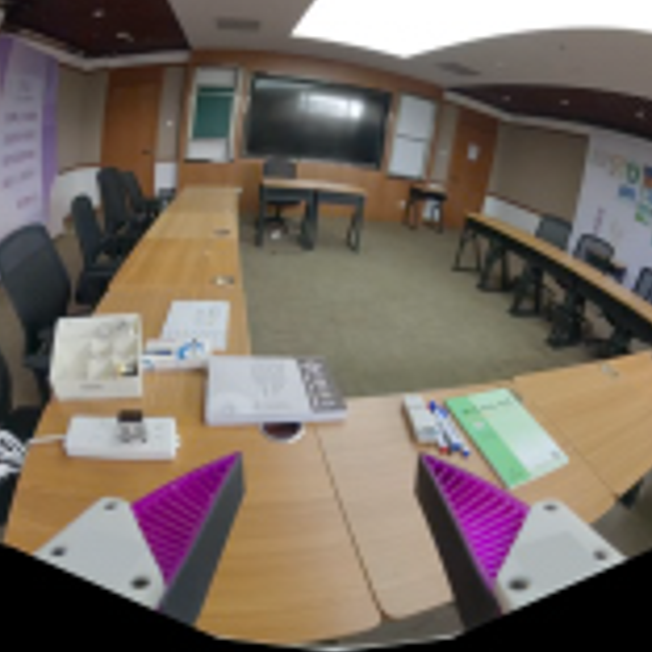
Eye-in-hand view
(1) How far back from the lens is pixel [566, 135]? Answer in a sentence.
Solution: The photo places pixel [566, 135] at a depth of 4.49 metres.
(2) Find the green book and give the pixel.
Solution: [503, 432]
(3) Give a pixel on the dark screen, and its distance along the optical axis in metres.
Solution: [319, 119], 5.08 metres
